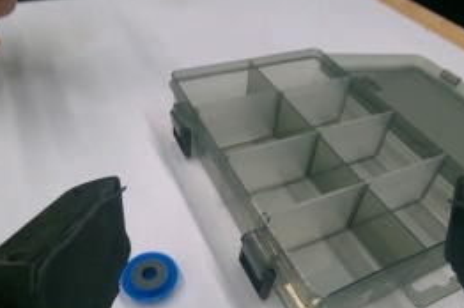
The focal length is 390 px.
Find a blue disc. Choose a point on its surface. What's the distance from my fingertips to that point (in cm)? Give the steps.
Where the fingertips would meet: at (281, 192), depth ≈ 11.2 cm
Blue disc: at (151, 271), depth ≈ 20.3 cm
Ahead = object depth - fingertip depth = 20.3 - 11.2 = 9.1 cm
Right of the fingertips ≈ -6.1 cm
Down from the fingertips ≈ 4.7 cm
Distance = sqrt(ahead^2 + right^2 + down^2) = sqrt(9.1^2 + (-6.1)^2 + 4.7^2) = 11.9 cm
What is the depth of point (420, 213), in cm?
25.4
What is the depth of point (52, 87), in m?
0.327
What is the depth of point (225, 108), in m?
0.261
